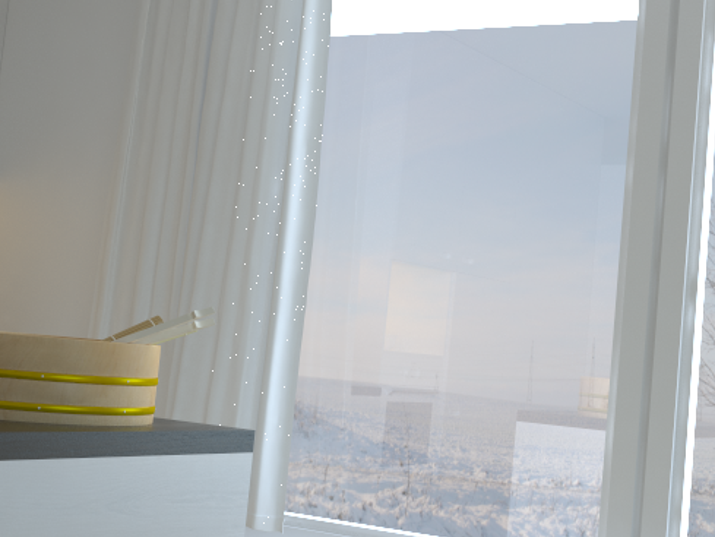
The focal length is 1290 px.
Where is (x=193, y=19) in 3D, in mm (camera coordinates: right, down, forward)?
(-478, -733, 3859)

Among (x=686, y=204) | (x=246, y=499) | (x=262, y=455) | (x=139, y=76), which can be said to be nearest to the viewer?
(x=246, y=499)

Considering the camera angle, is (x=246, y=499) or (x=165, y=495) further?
(x=246, y=499)

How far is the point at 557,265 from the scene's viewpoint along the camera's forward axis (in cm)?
330

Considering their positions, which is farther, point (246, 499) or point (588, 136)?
point (588, 136)

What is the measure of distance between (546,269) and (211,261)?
965 mm

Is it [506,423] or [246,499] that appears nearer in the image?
[246,499]

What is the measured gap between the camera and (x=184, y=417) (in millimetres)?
3640

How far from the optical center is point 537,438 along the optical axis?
3278mm

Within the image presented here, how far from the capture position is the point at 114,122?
4.09 meters

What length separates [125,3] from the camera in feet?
13.5

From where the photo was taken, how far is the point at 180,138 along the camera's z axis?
3.84 metres

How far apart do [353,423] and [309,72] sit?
982 millimetres

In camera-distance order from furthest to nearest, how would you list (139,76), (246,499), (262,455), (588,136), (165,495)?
(139,76) → (262,455) → (588,136) → (246,499) → (165,495)

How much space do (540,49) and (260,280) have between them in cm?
99

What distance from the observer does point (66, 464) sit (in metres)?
2.00

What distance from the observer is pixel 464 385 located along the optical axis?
3412mm

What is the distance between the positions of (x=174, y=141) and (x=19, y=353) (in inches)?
69.7

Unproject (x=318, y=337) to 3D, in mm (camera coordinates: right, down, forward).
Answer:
(-109, 193, 3690)

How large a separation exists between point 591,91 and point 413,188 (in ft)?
1.89

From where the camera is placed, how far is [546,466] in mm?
3257

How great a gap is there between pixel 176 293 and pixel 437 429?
867 millimetres

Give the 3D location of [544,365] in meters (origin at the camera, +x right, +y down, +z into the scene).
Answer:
(0.48, 0.25, 3.29)
